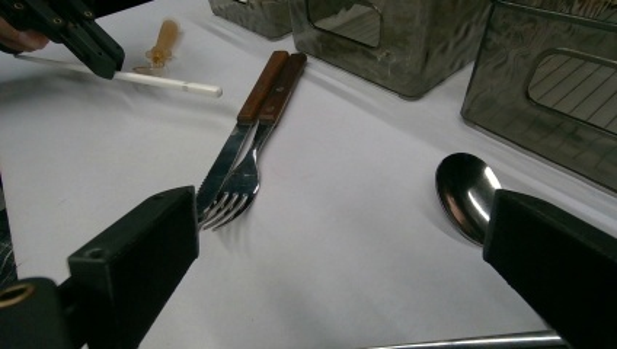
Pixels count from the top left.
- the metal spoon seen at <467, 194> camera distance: 16 cm
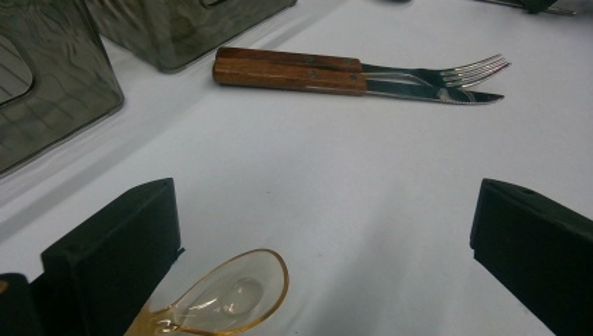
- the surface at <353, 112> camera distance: 20 cm
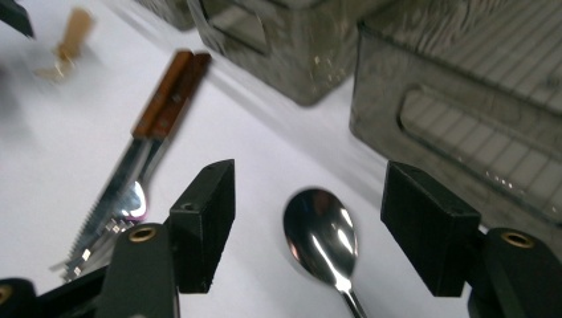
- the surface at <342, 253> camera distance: 15 cm
